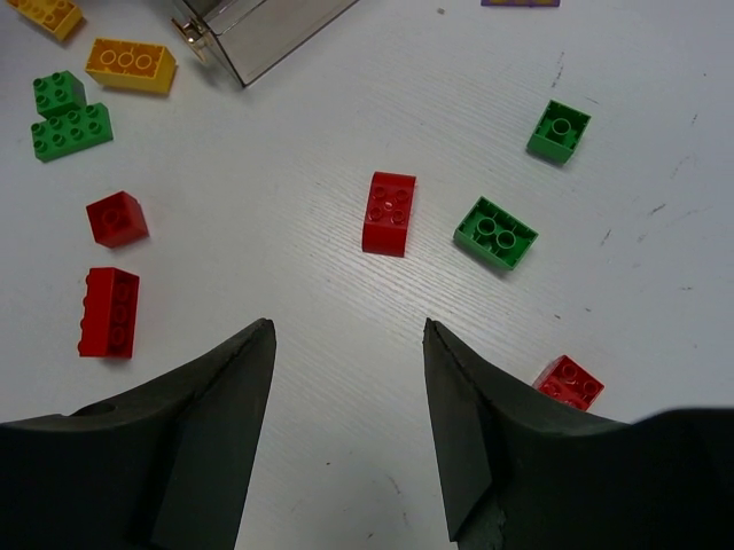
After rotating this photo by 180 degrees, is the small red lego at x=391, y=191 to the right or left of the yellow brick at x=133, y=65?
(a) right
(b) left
b
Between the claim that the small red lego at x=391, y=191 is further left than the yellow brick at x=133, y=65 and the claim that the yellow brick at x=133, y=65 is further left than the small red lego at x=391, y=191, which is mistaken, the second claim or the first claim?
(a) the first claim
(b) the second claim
a
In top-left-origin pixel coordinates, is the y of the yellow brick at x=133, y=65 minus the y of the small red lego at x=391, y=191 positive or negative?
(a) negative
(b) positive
a
